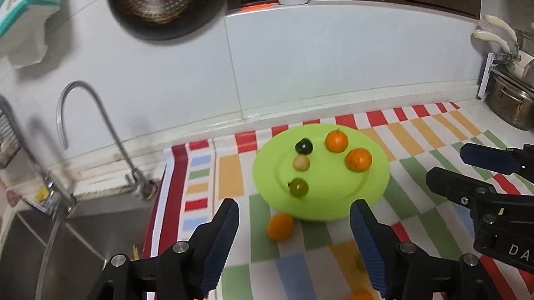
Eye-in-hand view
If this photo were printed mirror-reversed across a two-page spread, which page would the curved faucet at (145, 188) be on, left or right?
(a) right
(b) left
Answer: a
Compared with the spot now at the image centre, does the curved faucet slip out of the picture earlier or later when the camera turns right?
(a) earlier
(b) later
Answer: a
